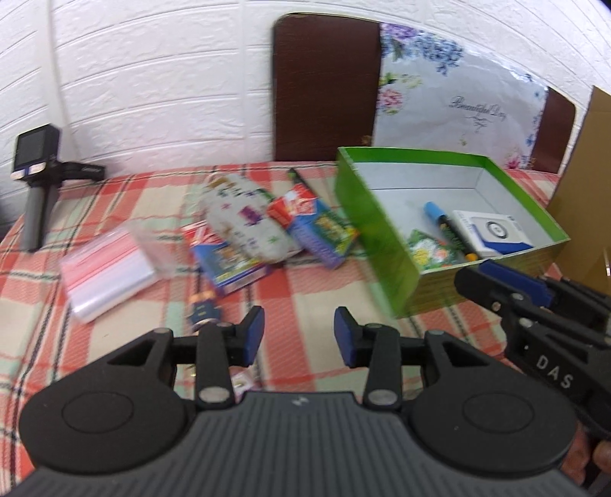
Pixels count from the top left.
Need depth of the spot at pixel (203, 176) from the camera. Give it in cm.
roughly 41.8 centimeters
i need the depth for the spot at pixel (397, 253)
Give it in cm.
roughly 23.6 centimeters
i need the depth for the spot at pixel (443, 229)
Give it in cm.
roughly 32.4 centimeters
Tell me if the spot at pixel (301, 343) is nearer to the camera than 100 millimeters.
no
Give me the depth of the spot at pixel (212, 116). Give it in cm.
roughly 41.3 centimeters
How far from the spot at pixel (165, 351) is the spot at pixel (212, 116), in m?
roughly 0.425 meters
